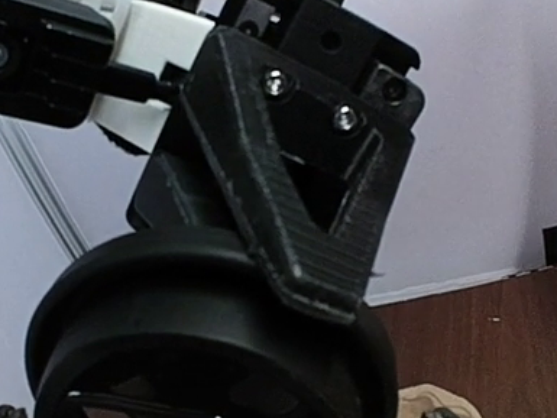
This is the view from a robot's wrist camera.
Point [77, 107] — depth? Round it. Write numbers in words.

thirteen centimetres

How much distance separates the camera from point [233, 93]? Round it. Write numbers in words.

eleven centimetres

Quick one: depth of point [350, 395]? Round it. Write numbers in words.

nine centimetres

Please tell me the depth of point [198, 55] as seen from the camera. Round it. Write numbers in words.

thirteen centimetres

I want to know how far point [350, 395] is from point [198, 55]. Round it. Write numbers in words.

nine centimetres

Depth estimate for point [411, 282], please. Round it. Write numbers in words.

sixty-six centimetres

